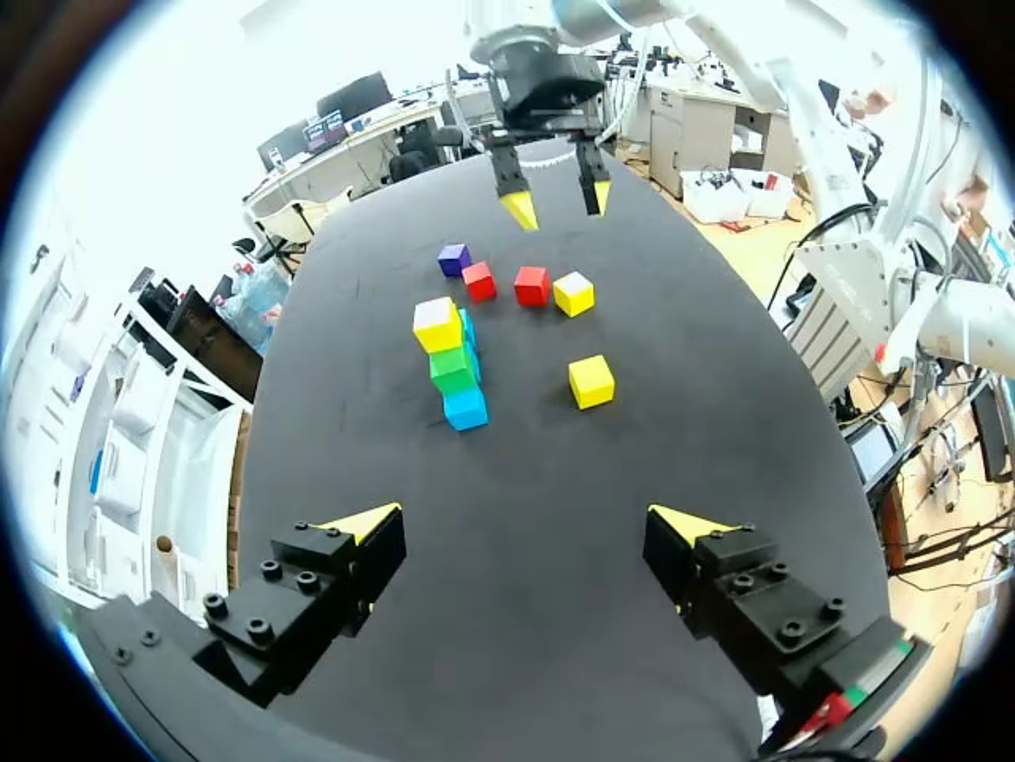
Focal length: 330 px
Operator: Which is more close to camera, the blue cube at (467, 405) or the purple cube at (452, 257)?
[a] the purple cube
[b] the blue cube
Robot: b
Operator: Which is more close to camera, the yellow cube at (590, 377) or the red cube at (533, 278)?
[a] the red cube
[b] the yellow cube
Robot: b
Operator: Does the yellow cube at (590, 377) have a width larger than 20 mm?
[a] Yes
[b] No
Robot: a
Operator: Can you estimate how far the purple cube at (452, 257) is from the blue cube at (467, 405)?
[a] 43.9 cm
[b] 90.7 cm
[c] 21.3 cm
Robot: c
